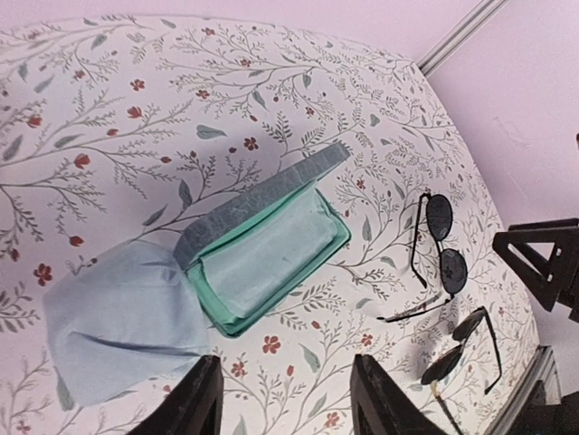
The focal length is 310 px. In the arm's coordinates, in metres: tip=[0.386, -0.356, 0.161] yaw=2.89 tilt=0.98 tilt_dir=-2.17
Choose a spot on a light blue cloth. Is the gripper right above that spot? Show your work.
Light blue cloth: at (125, 319)
Where the gripper would land: (199, 357)
Error right in the image ≈ -0.061 m
Error up in the image ≈ 0.024 m
Image right, in the arm's axes = (cos(yaw), sin(yaw)) = (cos(2.89), sin(2.89)) = (-0.969, 0.249)
Image up, in the arm's axes = (-sin(yaw), cos(yaw)) = (-0.249, -0.969)
Move = error right × image right + error up × image up = -0.061 × (-0.969, 0.249) + 0.024 × (-0.249, -0.969) = (0.053, -0.038) m
Target = tip + move = (0.386, -0.356) + (0.053, -0.038) = (0.439, -0.394) m
Distance to move = √(0.053² + (-0.038)²) = 0.065 m
Lined up (within 0.02 m)? 0.065 ≥ 0.02, so no
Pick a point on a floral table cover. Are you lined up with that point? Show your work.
Floral table cover: at (139, 121)
Where the gripper would land: (199, 357)
Error right in the image ≈ -0.086 m
Error up in the image ≈ 0.206 m
Image right, in the arm's axes = (cos(yaw), sin(yaw)) = (cos(2.89), sin(2.89)) = (-0.969, 0.249)
Image up, in the arm's axes = (-sin(yaw), cos(yaw)) = (-0.249, -0.969)
Move = error right × image right + error up × image up = -0.086 × (-0.969, 0.249) + 0.206 × (-0.249, -0.969) = (0.032, -0.221) m
Target = tip + move = (0.386, -0.356) + (0.032, -0.221) = (0.418, -0.577) m
Distance to move = √(0.032² + (-0.221)²) = 0.223 m
Lined up (within 0.02 m)? 0.223 ≥ 0.02, so no
